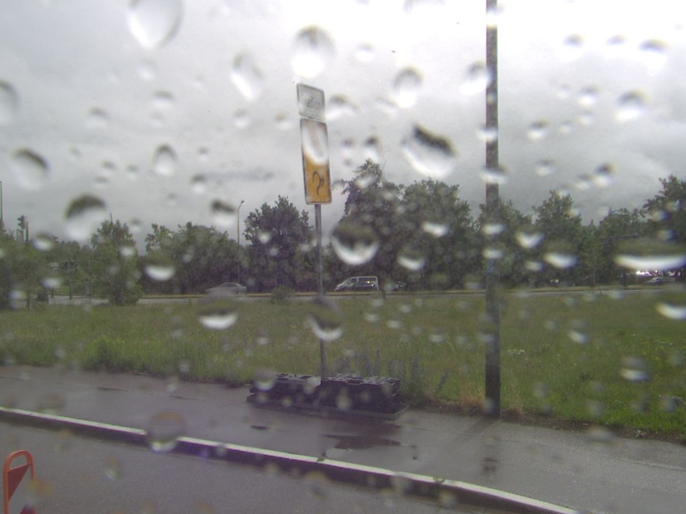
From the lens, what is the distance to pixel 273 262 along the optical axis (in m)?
78.0

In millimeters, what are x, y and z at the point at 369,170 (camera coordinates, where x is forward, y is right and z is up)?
(47263, 1880, 6329)

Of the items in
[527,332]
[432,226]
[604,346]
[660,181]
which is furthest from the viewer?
[660,181]

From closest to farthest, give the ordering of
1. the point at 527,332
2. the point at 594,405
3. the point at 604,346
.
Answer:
the point at 594,405, the point at 604,346, the point at 527,332

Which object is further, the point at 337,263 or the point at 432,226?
the point at 337,263

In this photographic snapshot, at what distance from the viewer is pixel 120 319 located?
19.9 meters

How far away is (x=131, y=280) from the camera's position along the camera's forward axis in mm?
31501

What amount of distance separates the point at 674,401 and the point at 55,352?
917 centimetres

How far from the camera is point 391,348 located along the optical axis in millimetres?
12699

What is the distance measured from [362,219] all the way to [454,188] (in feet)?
119

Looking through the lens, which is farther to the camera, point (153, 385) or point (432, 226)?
point (432, 226)

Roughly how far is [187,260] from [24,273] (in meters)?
40.9

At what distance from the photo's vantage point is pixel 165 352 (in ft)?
33.0

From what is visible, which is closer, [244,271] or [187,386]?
[187,386]

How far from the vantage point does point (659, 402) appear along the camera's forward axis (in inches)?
281

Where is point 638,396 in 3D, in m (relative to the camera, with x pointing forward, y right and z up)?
(7.37, 3.35, -1.55)

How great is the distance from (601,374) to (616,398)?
1818mm

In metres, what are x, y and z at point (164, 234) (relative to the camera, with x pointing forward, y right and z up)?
(67.51, -20.43, 2.55)

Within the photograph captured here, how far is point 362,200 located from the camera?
46.1 metres

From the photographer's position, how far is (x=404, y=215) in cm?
4450

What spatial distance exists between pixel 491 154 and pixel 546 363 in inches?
188

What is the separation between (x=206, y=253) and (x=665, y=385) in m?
62.3

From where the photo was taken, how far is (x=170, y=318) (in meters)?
21.1
